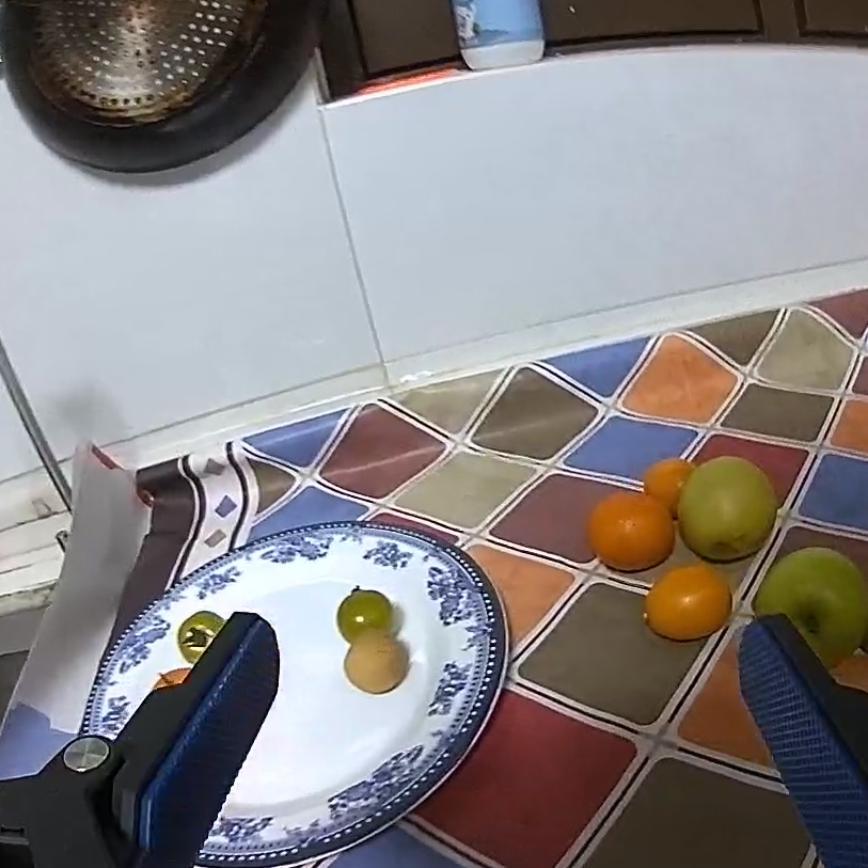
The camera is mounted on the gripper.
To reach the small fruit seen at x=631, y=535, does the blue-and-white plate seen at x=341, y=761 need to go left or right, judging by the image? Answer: Right.
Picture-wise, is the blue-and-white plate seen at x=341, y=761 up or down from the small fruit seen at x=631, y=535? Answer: Down.
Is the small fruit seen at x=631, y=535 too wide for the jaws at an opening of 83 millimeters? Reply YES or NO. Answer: NO.
